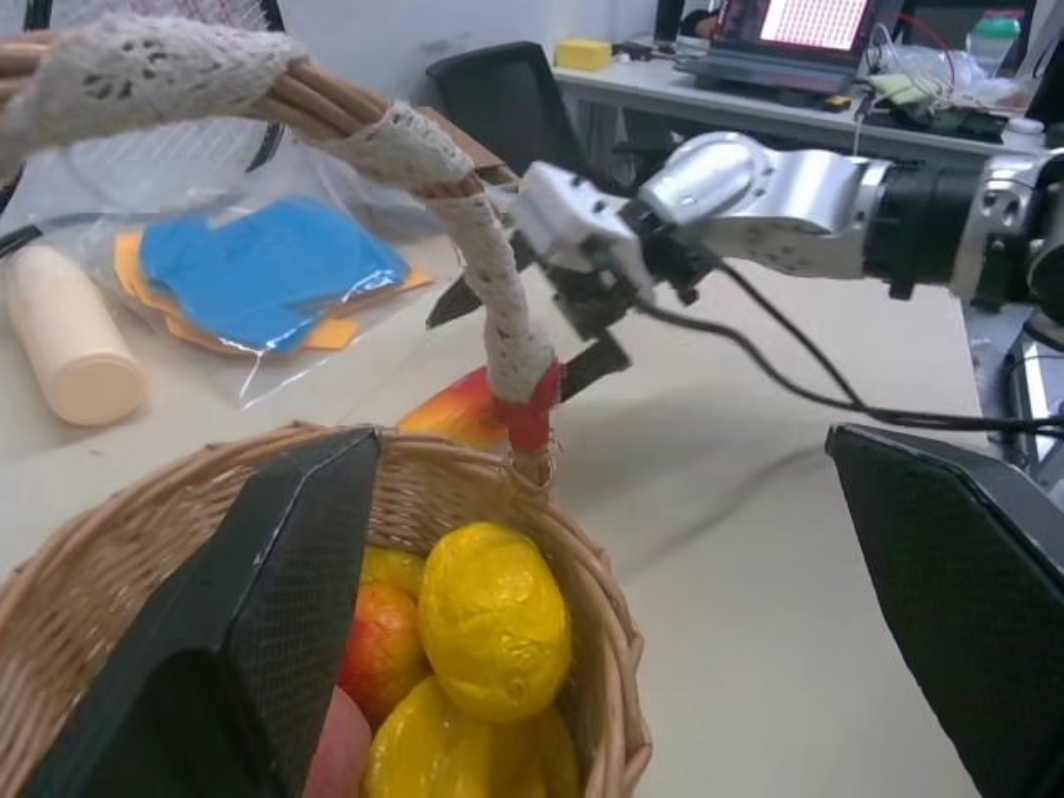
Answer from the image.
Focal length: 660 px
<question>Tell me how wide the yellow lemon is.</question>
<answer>46 millimeters</answer>
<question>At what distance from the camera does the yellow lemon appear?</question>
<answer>199 millimeters</answer>
